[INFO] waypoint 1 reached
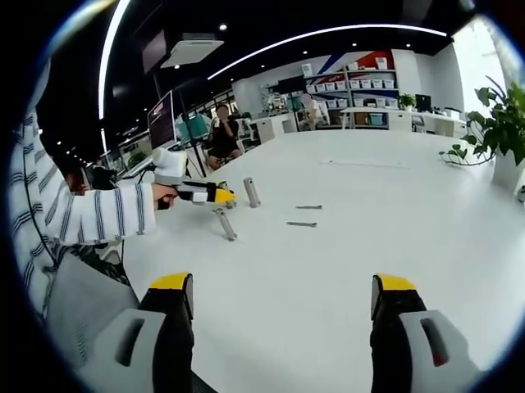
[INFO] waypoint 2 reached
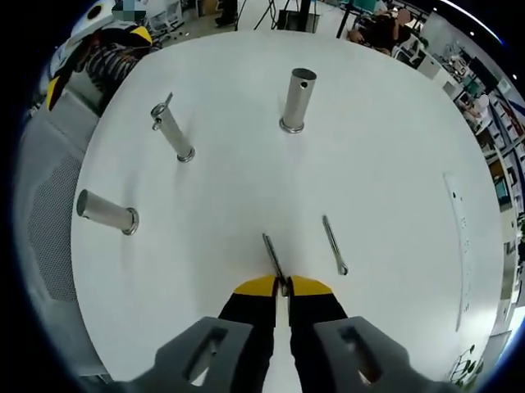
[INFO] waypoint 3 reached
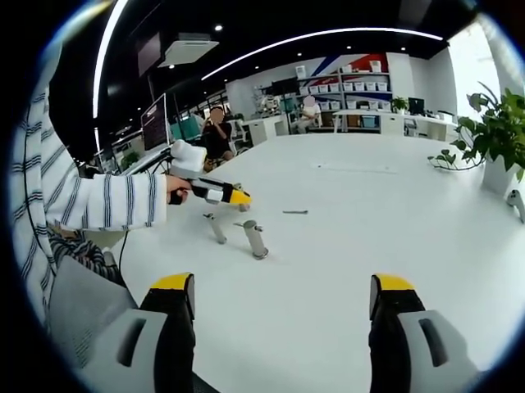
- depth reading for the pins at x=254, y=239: 248 millimeters
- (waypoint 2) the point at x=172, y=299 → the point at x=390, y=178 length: 239 millimeters
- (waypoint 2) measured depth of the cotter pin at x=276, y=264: 124 millimeters
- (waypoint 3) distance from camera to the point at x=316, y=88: 4479 millimeters
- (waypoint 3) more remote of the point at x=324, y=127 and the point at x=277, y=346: The point at x=324, y=127
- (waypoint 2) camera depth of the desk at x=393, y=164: 165 millimeters
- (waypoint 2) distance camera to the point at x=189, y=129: 156 millimeters
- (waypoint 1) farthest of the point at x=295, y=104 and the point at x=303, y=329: The point at x=295, y=104
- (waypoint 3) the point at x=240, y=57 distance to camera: 3415 millimeters
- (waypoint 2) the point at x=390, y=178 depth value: 158 millimeters
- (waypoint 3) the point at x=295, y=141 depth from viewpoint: 925 millimeters
